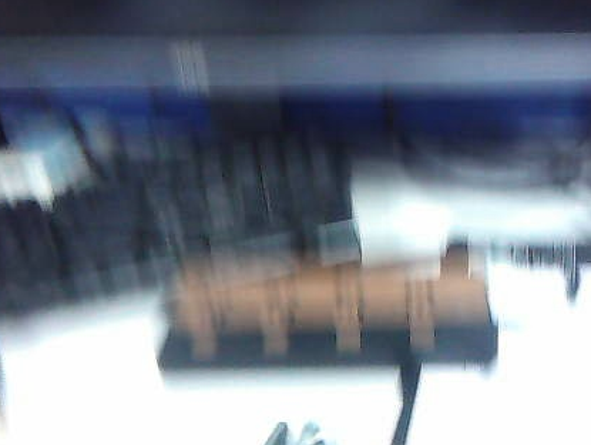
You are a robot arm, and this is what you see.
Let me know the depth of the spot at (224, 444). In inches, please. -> 14.0
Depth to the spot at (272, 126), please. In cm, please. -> 54.2
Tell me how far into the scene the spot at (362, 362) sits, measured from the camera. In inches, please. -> 14.5
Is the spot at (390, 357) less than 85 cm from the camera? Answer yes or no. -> yes
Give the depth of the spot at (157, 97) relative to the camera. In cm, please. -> 63.2
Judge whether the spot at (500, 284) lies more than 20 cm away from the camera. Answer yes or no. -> yes
